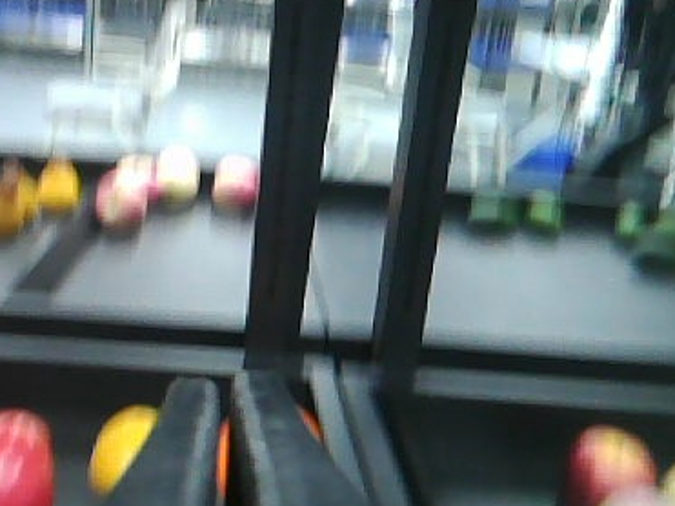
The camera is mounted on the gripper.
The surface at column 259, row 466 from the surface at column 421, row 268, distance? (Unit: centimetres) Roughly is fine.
76 cm
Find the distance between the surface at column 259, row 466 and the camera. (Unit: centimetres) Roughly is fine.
12 cm
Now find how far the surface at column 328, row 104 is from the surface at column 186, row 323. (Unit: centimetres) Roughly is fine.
29 cm
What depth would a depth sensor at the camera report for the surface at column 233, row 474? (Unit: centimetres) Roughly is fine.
11 cm
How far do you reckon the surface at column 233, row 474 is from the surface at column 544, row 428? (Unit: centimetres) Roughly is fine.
84 cm
